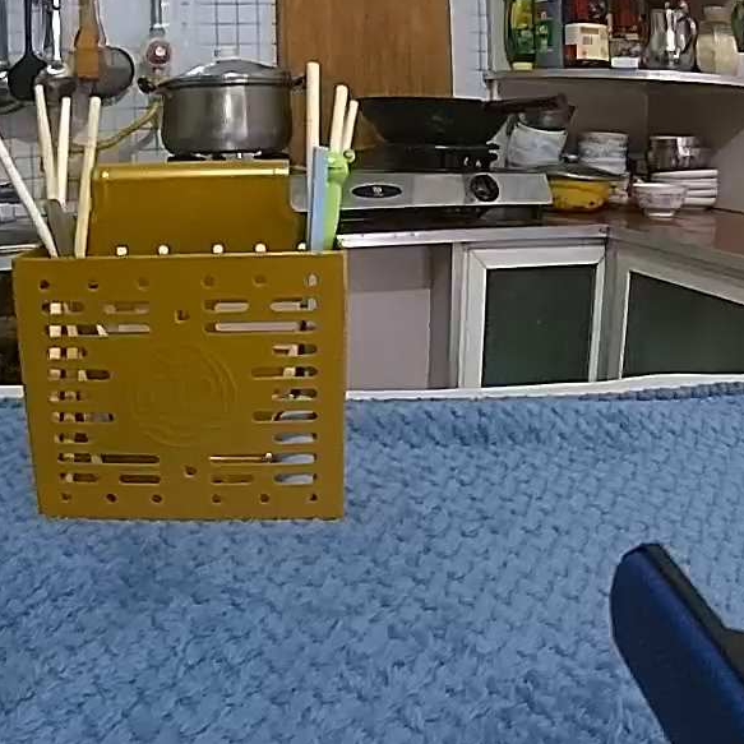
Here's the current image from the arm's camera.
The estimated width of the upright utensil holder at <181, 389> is 6.0 inches.
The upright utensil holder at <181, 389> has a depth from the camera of 14.1 inches.
